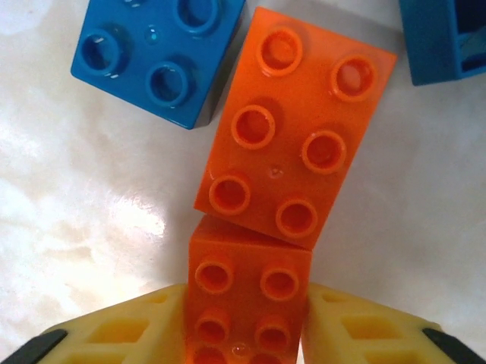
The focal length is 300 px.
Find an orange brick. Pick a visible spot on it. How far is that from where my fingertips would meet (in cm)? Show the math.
Where the fingertips would meet: at (245, 298), depth ~ 9.3 cm
Orange brick: at (247, 300), depth ~ 7.7 cm
Forward = object depth - fingertip depth = 7.7 - 9.3 = -1.6 cm
Right of the fingertips ~ 0.0 cm
Down from the fingertips ~ -0.6 cm
Straight-line distance = sqrt(forward**2 + right**2 + down**2) = sqrt((-1.6)**2 + 0.0**2 + (-0.6)**2) = 1.7 cm
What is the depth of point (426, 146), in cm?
8.3
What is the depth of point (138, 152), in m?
0.091
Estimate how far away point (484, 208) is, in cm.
8.6
